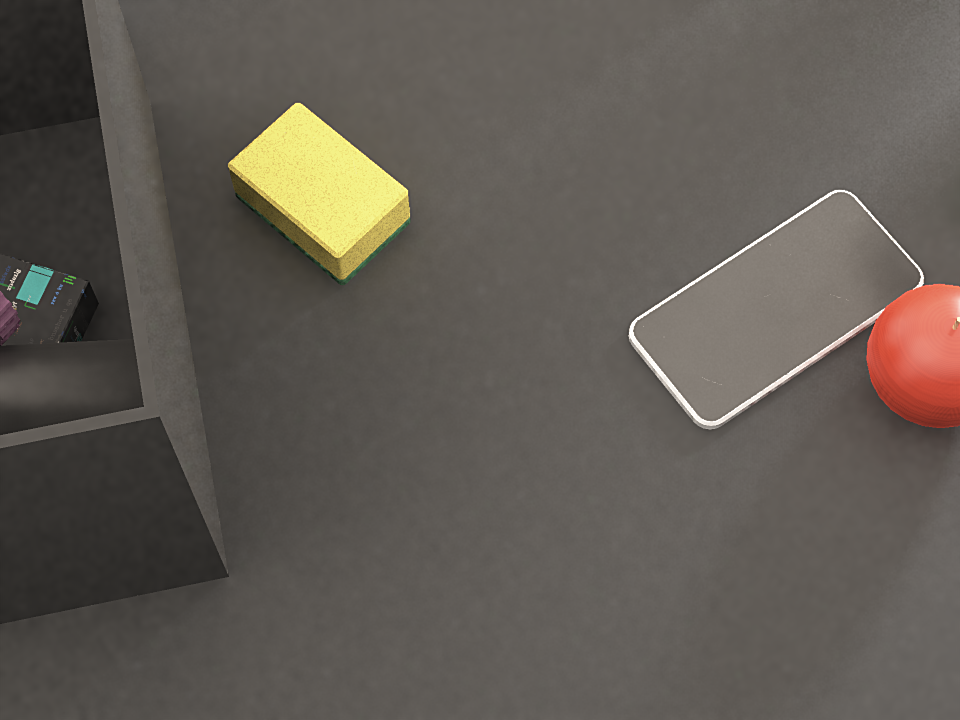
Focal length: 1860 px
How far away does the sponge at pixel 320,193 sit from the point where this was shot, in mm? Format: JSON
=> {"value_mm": 1035}
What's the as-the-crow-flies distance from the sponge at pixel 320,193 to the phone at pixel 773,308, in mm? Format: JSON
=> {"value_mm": 259}
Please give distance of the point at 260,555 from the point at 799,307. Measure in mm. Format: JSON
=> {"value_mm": 326}
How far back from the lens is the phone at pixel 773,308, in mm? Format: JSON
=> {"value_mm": 1034}
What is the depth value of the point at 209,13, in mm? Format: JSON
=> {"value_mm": 1129}
